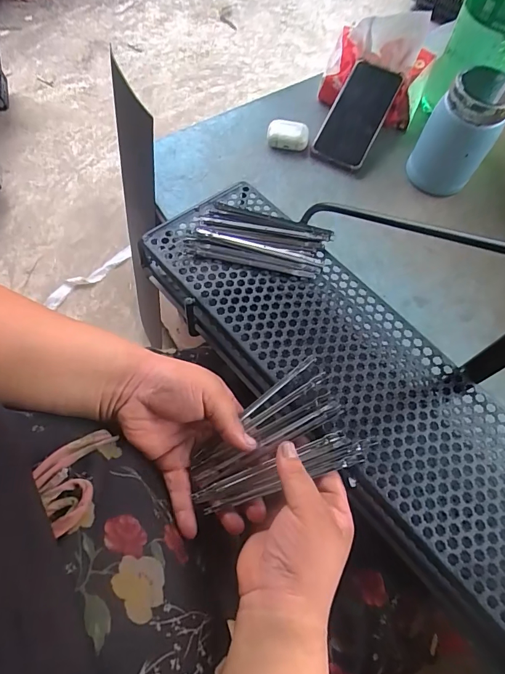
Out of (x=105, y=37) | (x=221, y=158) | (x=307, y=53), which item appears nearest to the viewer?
(x=221, y=158)

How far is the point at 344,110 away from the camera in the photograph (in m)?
0.602

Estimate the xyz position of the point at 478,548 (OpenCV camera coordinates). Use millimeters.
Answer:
(171, 160, 307)

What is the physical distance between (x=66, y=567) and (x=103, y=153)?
1182 millimetres

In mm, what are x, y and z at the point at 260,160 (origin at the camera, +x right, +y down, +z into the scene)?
(12, -253, 582)

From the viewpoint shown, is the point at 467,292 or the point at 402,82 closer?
the point at 467,292

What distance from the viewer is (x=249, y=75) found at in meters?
1.358

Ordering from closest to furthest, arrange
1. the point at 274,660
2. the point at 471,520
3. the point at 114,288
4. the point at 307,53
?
the point at 274,660 < the point at 471,520 < the point at 114,288 < the point at 307,53

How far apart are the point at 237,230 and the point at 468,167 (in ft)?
1.106

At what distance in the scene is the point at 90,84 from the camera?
1213mm

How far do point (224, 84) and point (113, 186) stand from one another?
21.26 inches

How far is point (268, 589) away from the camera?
26.6 cm

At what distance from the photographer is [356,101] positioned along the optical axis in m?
0.605

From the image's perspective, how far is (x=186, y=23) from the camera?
4.492 ft

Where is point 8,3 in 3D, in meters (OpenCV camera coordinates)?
(-0.782, -1.071, 1.303)

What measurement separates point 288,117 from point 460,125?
0.238 meters

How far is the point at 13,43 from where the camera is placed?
128.9 cm

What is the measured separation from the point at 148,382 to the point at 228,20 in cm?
162.2

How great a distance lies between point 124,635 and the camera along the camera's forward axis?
0.765 ft

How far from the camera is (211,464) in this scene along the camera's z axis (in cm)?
34.0

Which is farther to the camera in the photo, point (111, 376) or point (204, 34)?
point (204, 34)

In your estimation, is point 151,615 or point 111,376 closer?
point 151,615

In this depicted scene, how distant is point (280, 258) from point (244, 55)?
133.0 cm
